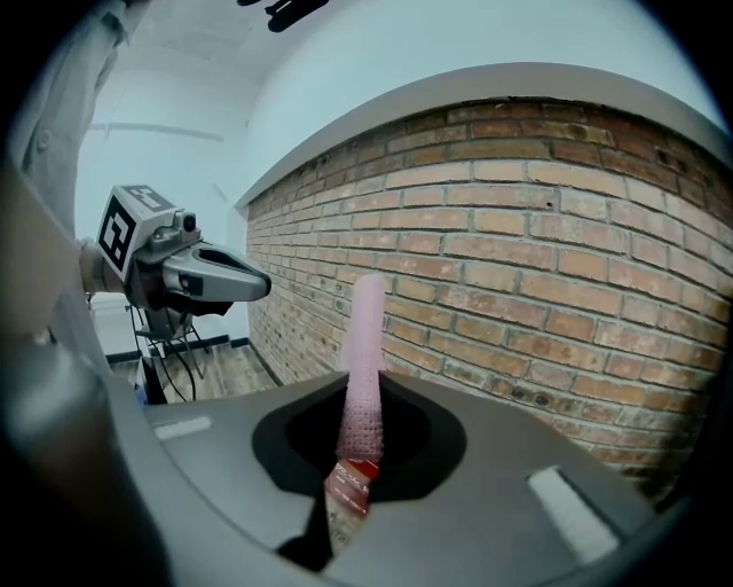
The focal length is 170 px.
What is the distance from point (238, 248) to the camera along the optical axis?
146.8 cm

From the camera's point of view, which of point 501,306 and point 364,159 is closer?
point 501,306

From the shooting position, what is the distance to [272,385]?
116.7 centimetres

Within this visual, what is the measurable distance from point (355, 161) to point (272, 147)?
545 mm

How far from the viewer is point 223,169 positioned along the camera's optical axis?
1199 mm

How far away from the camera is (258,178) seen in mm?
803

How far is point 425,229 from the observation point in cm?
40.5

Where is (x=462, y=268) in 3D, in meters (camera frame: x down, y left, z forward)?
(-0.042, -0.216, 0.356)

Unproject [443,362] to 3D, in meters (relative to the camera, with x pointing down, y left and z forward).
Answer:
(0.190, -0.197, 0.395)

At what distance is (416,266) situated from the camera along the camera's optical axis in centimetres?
42.8

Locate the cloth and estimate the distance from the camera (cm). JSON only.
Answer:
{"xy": [368, 344], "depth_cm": 10.0}

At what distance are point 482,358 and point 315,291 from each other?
634 millimetres

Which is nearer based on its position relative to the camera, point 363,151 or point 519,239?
point 519,239

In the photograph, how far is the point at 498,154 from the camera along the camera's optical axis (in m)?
0.268

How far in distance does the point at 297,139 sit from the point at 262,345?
4.898 ft

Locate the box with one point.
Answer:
(348,491)

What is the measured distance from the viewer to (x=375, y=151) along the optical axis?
47.2 centimetres

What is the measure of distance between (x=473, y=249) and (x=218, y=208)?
6.581 ft

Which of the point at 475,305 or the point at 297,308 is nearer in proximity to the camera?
the point at 475,305
